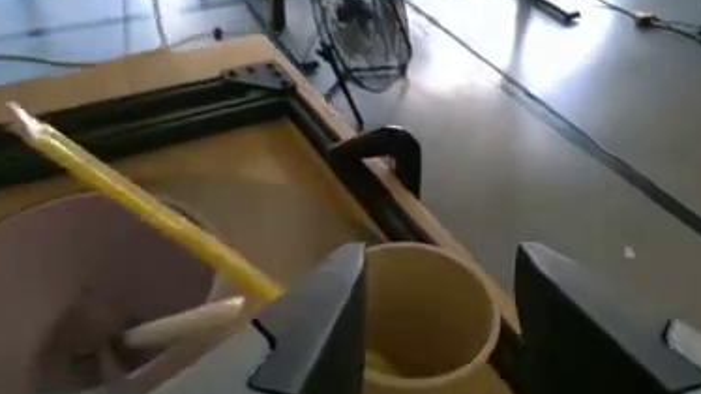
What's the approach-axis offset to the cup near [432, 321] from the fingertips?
15.4 centimeters.

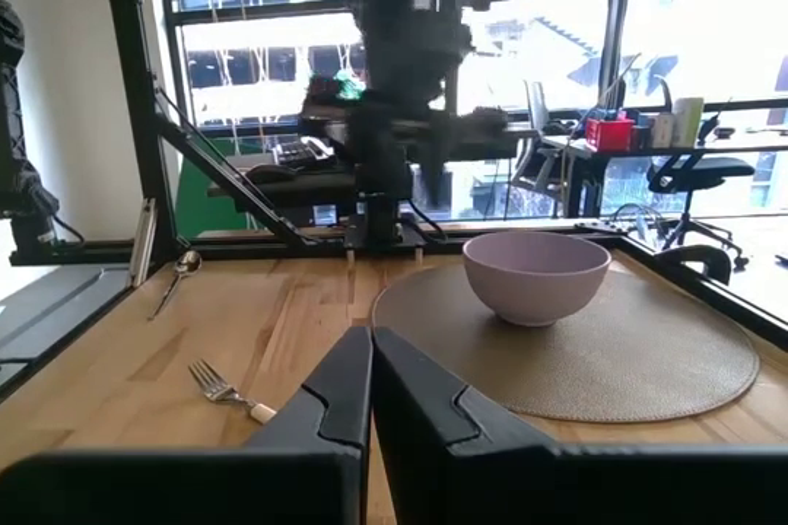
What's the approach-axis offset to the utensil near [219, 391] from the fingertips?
25.3 centimeters.

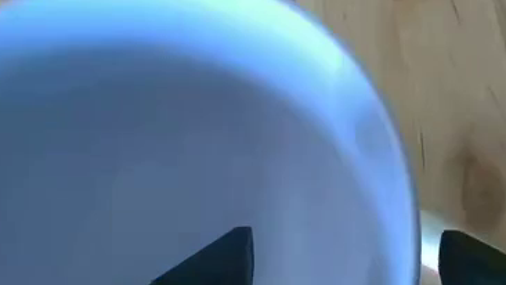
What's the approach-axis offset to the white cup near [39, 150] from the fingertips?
4.3 centimeters.

